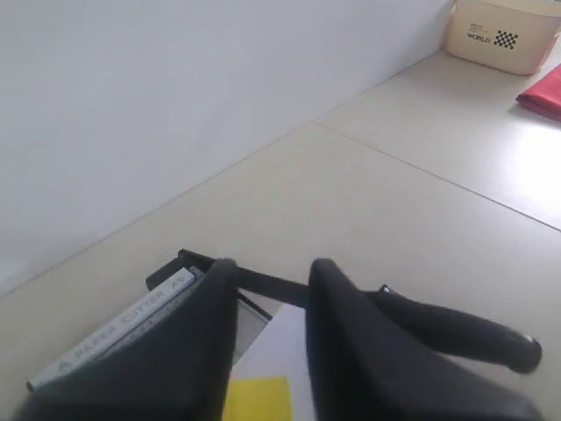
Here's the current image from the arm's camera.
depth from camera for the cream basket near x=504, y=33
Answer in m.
0.973m
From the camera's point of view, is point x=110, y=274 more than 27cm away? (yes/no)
Yes
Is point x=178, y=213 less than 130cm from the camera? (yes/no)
Yes
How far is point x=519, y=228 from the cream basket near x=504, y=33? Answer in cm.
59.3cm
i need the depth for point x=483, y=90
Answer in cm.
92.4cm
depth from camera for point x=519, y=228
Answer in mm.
576mm
